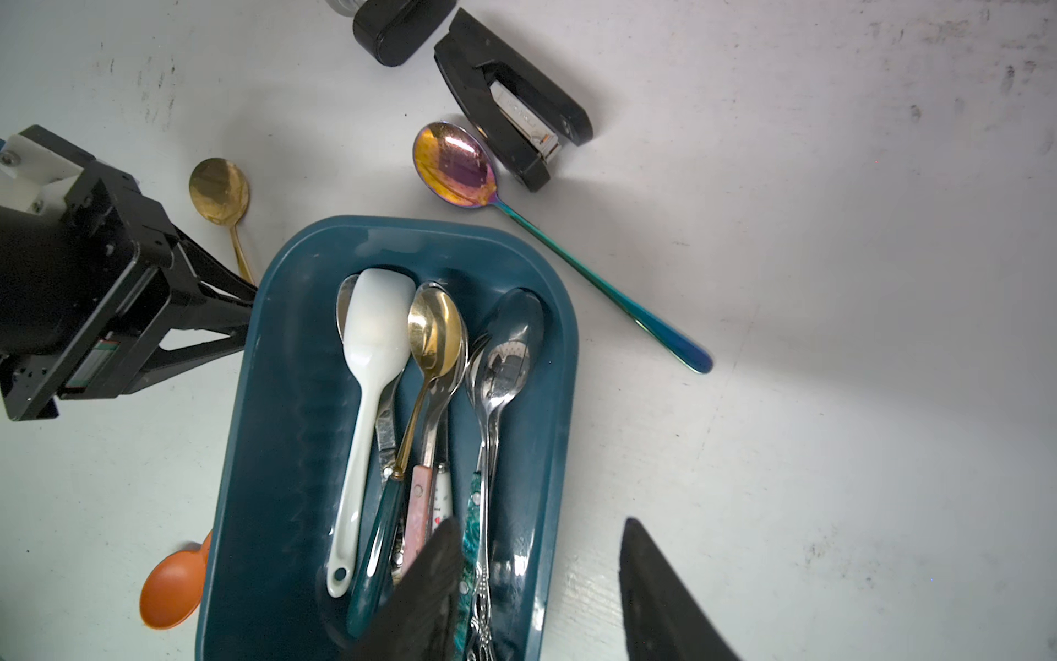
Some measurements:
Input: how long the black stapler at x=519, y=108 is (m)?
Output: 0.093 m
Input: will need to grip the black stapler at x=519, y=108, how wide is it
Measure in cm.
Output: 4.5 cm
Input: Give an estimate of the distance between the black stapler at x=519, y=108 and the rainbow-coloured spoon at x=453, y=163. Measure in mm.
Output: 47 mm
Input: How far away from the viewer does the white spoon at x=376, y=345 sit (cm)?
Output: 21.5 cm
